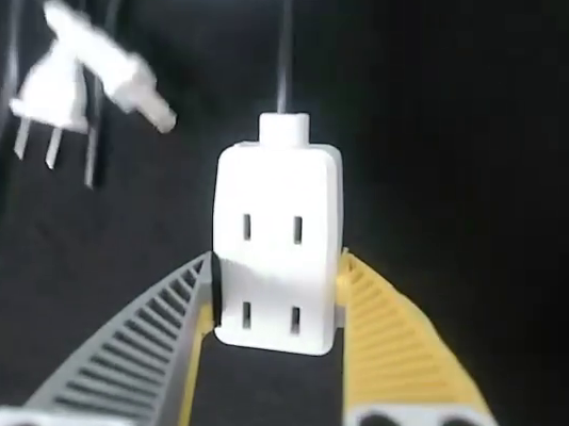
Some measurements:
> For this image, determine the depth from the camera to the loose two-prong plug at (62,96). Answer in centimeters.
About 16.0 cm.
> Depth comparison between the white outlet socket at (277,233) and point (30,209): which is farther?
It's point (30,209).
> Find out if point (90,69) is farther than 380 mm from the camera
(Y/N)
N
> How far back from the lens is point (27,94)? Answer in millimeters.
161 mm.
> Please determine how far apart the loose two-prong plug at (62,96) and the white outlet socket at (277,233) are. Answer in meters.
0.095 m or so.
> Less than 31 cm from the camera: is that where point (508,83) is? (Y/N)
Y
